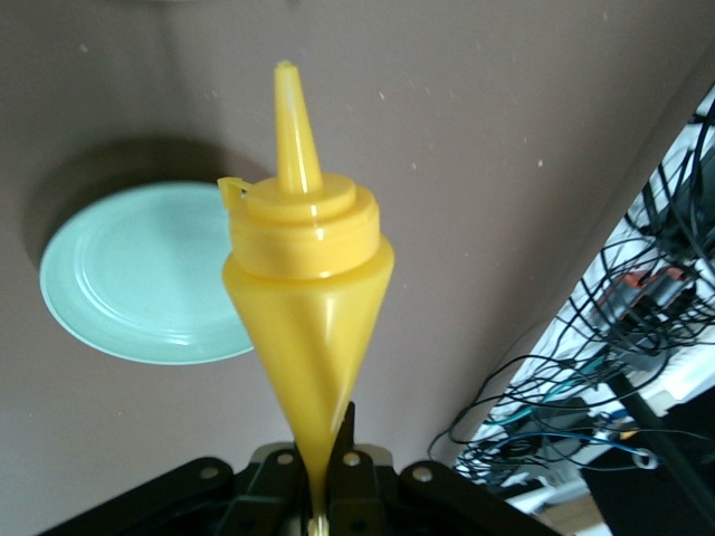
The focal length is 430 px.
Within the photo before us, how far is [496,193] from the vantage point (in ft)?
1.33

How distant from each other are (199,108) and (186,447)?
0.47 meters

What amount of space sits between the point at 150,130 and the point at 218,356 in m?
0.22

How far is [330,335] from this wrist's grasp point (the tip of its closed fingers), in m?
0.05

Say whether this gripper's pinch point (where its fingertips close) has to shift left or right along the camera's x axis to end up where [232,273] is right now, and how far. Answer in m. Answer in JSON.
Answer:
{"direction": "left", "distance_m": 0.028}

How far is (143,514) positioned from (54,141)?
0.25 m

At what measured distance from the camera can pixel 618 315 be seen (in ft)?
2.06

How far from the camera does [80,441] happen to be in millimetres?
488

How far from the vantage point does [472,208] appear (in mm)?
409

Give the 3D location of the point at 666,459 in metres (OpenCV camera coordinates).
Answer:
(0.495, 0.307, 0.693)

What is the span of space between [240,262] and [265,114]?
0.19 metres

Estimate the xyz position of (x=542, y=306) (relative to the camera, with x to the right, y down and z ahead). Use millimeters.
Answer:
(247, 50, 584)

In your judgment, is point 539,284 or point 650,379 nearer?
point 539,284

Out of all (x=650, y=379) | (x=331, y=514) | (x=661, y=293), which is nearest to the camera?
(x=331, y=514)

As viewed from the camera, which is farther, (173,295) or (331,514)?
(173,295)

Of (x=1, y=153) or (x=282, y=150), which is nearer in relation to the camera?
(x=282, y=150)

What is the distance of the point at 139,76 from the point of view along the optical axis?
249 millimetres

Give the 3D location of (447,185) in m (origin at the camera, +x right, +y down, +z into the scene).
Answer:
(0.077, -0.074, 0.381)

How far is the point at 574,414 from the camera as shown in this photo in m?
0.86

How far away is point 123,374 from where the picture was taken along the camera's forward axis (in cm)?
42.9

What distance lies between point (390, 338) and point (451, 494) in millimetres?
430

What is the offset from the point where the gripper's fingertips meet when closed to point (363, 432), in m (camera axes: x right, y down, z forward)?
(0.016, 0.207, 0.541)

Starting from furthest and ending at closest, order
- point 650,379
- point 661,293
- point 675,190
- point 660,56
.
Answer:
point 650,379, point 661,293, point 675,190, point 660,56

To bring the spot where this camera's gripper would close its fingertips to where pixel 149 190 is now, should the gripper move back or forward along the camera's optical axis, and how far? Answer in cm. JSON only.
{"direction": "forward", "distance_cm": 11.1}

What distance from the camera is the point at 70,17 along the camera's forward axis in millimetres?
222

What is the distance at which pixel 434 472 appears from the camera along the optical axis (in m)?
0.11

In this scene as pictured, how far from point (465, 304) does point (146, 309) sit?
34.5 centimetres
